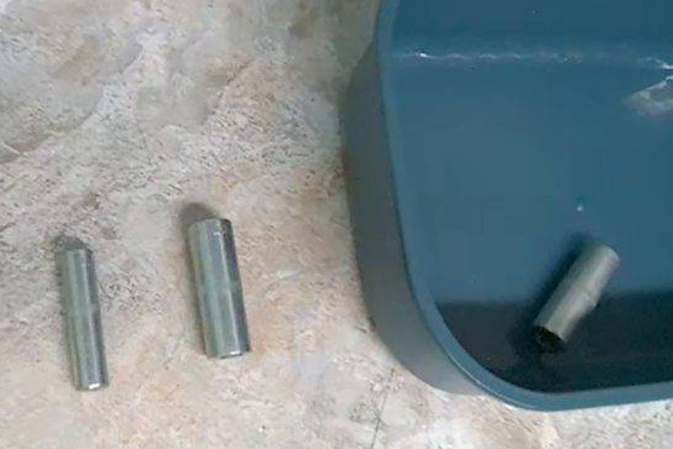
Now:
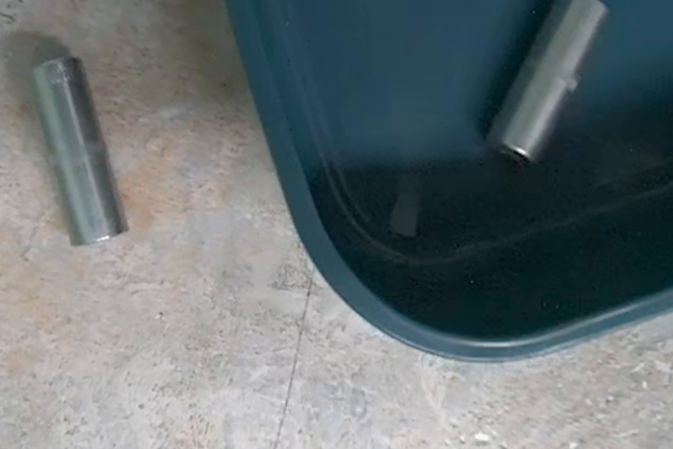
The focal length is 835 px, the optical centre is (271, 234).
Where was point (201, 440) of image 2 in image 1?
out of view
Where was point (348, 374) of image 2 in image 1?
out of view
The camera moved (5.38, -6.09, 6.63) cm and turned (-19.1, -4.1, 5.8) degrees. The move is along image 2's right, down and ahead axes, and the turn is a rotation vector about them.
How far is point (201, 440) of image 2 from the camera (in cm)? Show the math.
In image 1: out of view, so can't triangulate
Estimated depth ≈ 25.3 cm
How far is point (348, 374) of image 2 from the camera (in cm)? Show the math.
In image 1: out of view, so can't triangulate
Estimated depth ≈ 26.1 cm
